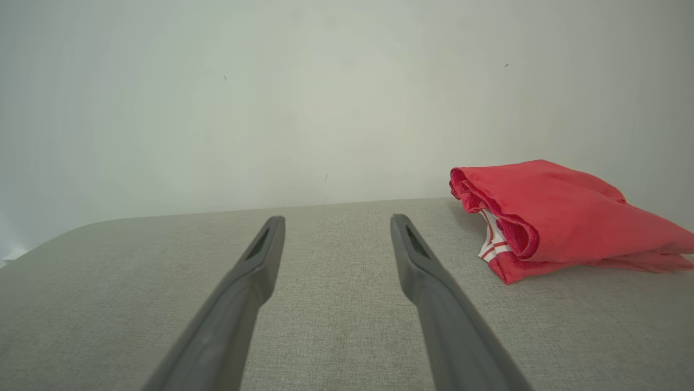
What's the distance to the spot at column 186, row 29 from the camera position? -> 0.540 meters
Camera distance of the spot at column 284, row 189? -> 0.666 meters
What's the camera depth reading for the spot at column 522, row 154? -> 0.567 meters
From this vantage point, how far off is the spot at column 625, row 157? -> 0.541 meters
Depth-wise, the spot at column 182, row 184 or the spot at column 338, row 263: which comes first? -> the spot at column 338, row 263
